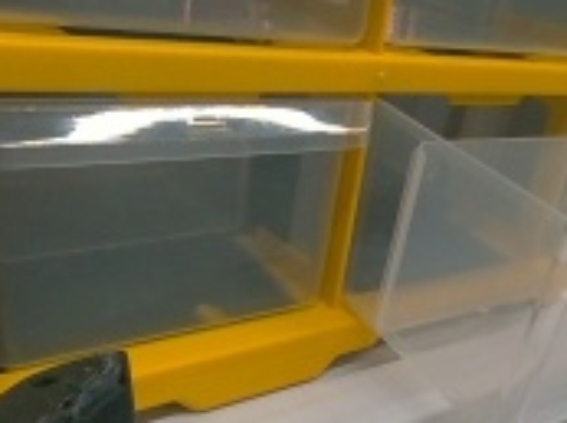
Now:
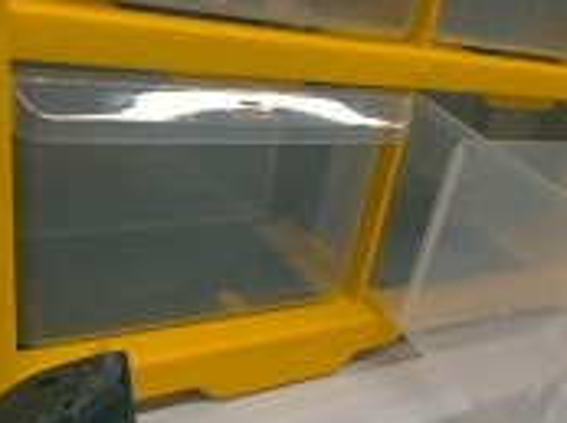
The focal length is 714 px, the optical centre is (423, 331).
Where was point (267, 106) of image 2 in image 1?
[222, 120]
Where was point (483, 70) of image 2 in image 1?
[443, 70]
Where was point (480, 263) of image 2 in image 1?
[447, 263]
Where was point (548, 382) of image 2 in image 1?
[520, 377]
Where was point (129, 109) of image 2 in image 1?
[83, 132]
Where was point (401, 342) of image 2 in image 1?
[380, 345]
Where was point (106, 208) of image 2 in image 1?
[70, 230]
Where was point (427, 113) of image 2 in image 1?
[387, 116]
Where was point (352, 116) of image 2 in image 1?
[311, 124]
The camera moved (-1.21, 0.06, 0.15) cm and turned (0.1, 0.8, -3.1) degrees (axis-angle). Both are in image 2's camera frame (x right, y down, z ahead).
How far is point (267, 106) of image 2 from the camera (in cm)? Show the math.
In image 1: (222, 120)
Lens distortion: small
With the camera's turn undone = (222, 120) rotated by (-0.1, -0.8, 3.1) degrees = (223, 110)
Parallax in x = 223 - 267 = -44 px
Pixels from centre = 223 - 423 = -200 px
Depth = (focal length * move right - pixels from centre * move ahead) / parallax = (714 * (-1.21) - (-200) * 0.15) / (-44) = (-863.94 - (-30)) / (-44) = -833.94 / (-44) = 19.0 cm
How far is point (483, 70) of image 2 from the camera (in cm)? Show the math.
In image 1: (443, 70)
Lens distortion: small
With the camera's turn undone = (443, 70) rotated by (-0.1, -0.8, 3.1) degrees = (447, 73)
Parallax in x = 447 - 483 = -36 px
Pixels from centre = 447 - 423 = 24 px
Depth = (focal length * move right - pixels from centre * move ahead) / parallax = (714 * (-1.21) - 24 * 0.15) / (-36) = (-863.94 - 3.6) / (-36) = -867.54 / (-36) = 24.1 cm
